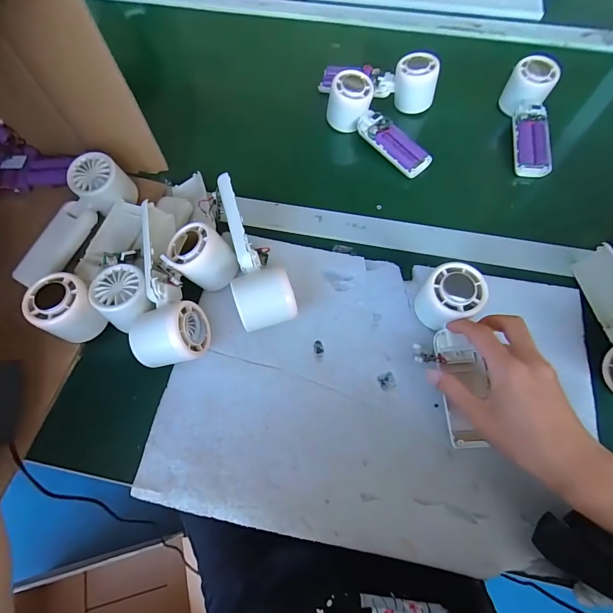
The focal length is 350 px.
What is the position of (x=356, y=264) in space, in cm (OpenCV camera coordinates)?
(5.7, -4.8, 40.4)

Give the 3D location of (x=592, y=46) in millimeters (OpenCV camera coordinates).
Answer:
(471, -429, 583)

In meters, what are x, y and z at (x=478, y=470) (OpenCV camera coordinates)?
(0.154, 0.147, 0.316)

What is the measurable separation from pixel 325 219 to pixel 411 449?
0.276 metres

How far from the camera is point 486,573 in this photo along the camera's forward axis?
0.284 m

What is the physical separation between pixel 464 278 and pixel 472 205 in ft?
2.623

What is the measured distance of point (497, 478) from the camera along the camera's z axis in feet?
1.023

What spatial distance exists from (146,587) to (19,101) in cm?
106.0

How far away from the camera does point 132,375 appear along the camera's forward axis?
0.364m

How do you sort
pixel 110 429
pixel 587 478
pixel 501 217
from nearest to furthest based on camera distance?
1. pixel 587 478
2. pixel 110 429
3. pixel 501 217

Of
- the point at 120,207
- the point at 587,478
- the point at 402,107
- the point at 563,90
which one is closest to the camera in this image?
the point at 587,478

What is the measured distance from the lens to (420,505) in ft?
0.999

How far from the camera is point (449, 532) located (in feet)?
0.973

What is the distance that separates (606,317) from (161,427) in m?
0.458

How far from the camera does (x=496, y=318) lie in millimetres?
315

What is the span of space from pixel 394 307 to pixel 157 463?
10.91 inches

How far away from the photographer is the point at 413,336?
0.367m

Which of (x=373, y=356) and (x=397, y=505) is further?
(x=373, y=356)

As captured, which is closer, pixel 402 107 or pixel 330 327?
pixel 330 327

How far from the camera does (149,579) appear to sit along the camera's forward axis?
2.940 feet

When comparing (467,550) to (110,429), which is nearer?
(467,550)

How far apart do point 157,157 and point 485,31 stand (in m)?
0.569

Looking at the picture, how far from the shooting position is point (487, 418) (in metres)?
0.285
